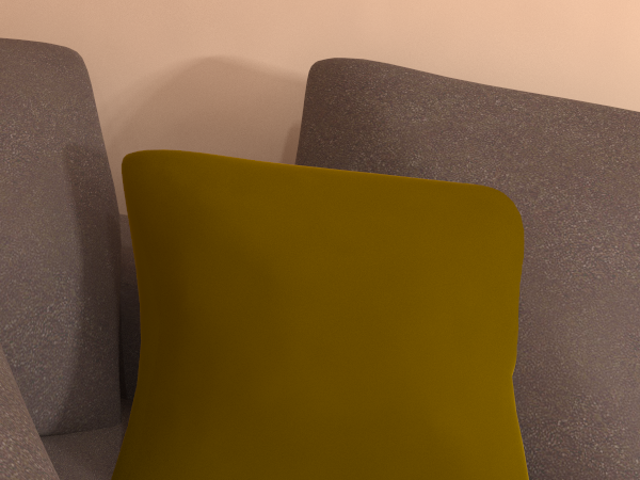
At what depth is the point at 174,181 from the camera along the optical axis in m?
1.24

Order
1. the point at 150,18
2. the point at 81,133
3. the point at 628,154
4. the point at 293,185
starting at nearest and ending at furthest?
1. the point at 293,185
2. the point at 628,154
3. the point at 81,133
4. the point at 150,18

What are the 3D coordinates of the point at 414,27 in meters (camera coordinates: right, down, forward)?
(0.17, -0.39, 1.73)

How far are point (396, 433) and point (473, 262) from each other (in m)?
0.25

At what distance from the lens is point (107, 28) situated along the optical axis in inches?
71.0

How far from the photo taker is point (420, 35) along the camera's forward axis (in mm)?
1733

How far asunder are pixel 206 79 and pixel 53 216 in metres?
0.60

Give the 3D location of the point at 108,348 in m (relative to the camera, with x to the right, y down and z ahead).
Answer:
(-0.32, 0.16, 1.41)

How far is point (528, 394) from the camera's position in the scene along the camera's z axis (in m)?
1.27

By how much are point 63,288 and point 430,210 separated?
0.51 meters

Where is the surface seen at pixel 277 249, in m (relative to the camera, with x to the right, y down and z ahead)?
(-0.05, 0.01, 1.19)

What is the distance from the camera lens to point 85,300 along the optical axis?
1.35 m

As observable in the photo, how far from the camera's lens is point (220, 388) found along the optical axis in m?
1.18

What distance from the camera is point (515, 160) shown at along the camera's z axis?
136 cm

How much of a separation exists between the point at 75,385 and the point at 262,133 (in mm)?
682

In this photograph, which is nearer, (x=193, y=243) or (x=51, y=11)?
(x=193, y=243)

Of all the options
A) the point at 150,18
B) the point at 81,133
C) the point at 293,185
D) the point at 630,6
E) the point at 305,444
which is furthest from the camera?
the point at 150,18

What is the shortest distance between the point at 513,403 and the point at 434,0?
0.79 meters

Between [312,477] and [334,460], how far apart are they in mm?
36

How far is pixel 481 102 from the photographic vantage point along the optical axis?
1444 mm

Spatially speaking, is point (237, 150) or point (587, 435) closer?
point (587, 435)

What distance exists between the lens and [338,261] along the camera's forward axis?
1191mm
